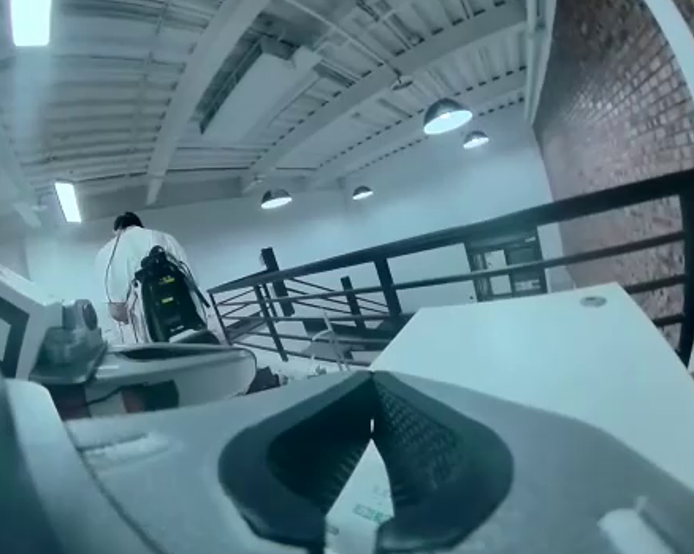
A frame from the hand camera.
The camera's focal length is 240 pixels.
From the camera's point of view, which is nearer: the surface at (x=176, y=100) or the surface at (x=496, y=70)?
surface at (x=176, y=100)
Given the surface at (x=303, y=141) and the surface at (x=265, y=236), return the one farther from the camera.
surface at (x=265, y=236)
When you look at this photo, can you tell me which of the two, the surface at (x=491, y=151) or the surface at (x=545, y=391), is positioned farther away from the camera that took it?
surface at (x=491, y=151)
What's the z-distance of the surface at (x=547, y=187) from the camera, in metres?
4.15
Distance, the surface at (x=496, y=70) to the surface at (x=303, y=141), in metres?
3.32
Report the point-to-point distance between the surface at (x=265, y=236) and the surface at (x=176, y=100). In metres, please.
3.47
